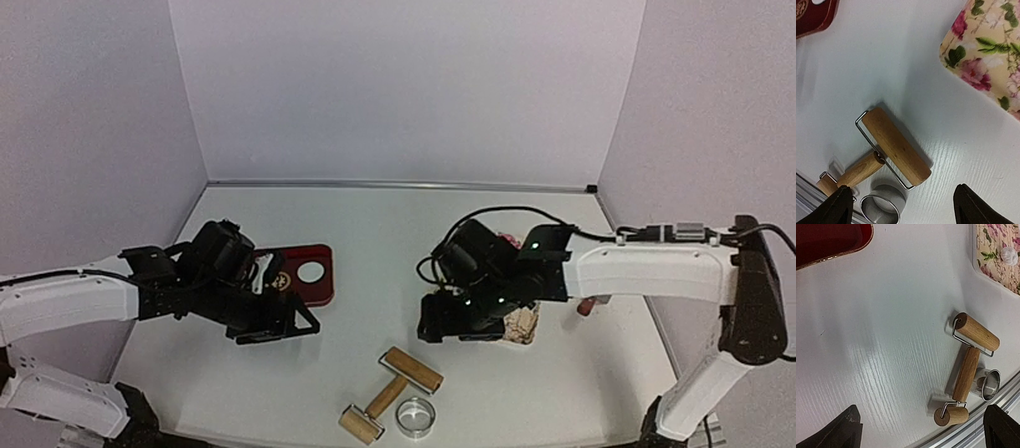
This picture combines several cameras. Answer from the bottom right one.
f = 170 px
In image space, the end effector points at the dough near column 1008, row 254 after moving up.
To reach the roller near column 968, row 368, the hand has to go right.
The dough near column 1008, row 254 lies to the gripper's right.
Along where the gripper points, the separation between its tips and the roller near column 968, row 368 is one hundred forty millimetres.
